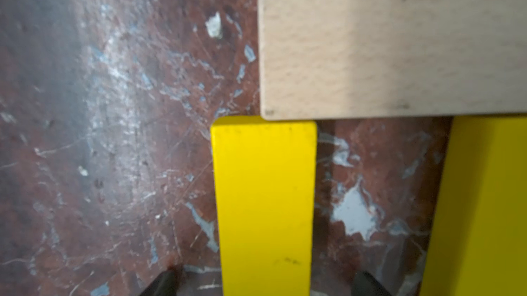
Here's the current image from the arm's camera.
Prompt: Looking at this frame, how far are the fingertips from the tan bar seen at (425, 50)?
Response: The gap is 9.0 cm.

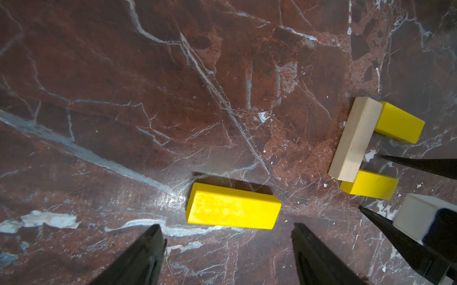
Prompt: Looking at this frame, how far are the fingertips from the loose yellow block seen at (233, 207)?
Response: The gap is 5.1 cm.

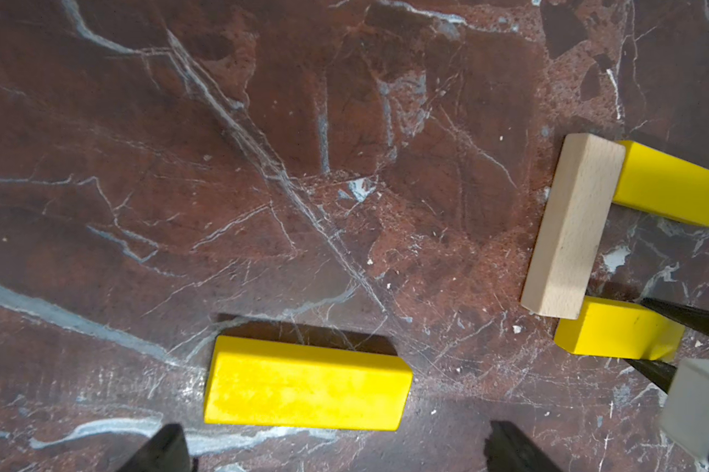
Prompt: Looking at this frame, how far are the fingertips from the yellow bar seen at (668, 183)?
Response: The gap is 22.7 cm.

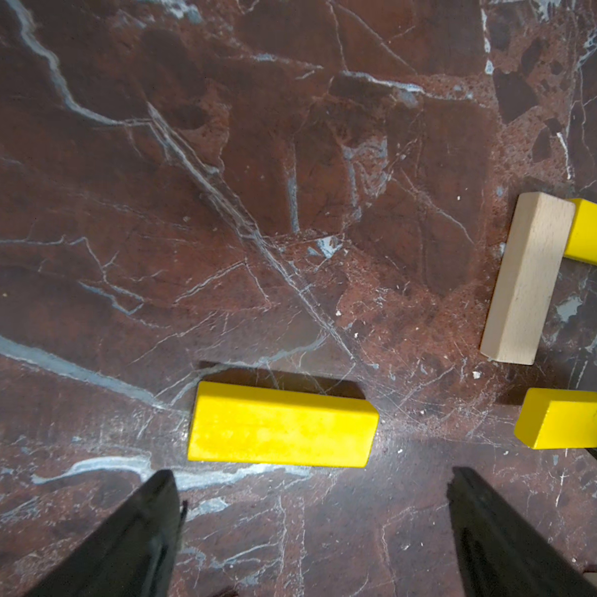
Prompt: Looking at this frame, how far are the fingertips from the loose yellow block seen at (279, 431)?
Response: The gap is 6.5 cm.

